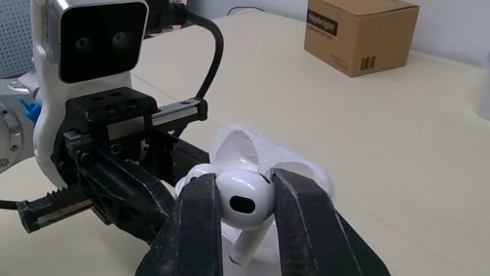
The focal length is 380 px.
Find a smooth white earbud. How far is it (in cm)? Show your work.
Position in the image: (247, 195)
Endpoints: (245, 170), (245, 229)
Span in the image = 229 − 170 = 59 px
Real span ≈ 1.5 cm
Depth = focal length × real span ÷ span in the image = 380 × 1.5 ÷ 59 = 9.7 cm
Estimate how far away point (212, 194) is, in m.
0.082
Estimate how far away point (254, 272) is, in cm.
11.6
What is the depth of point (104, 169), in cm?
15.9
